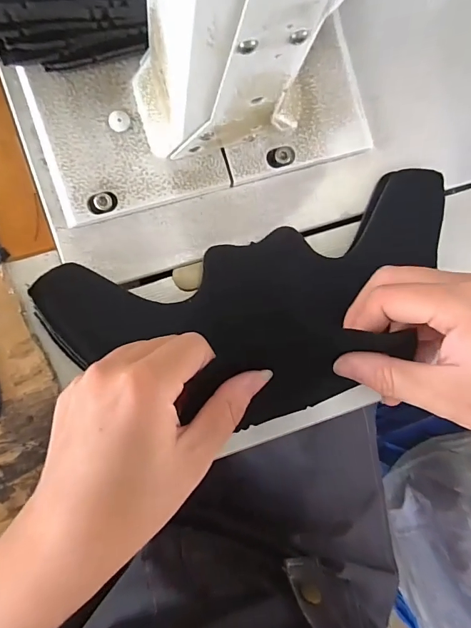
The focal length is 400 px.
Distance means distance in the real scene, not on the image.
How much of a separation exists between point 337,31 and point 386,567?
0.47 metres

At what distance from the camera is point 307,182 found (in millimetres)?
260

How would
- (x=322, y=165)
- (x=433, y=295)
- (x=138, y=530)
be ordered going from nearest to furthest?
1. (x=138, y=530)
2. (x=433, y=295)
3. (x=322, y=165)

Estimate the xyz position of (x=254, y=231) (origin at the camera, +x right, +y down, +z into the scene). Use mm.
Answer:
(12, -53, 253)

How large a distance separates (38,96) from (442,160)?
26.1 cm

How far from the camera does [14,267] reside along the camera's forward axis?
0.775ft

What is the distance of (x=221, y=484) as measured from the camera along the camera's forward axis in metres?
0.44

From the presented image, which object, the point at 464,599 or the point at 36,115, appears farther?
the point at 464,599

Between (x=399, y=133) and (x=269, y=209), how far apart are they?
4.16 inches

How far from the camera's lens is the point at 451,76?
0.28 meters

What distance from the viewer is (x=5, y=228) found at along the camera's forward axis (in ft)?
0.77

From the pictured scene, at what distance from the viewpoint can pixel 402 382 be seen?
0.19m

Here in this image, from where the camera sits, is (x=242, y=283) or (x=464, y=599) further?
(x=464, y=599)

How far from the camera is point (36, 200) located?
23.7 centimetres

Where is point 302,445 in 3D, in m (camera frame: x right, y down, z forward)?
(0.063, 0.125, 0.378)

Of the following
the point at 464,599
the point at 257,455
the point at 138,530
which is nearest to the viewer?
the point at 138,530

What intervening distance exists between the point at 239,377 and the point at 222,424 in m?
0.03

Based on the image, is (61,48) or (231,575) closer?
(61,48)

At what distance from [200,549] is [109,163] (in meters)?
0.33

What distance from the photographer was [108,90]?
231 mm

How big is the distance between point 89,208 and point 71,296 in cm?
5.3

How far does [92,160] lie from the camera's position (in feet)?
0.76

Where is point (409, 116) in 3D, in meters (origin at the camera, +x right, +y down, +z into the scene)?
(0.118, -0.134, 0.270)
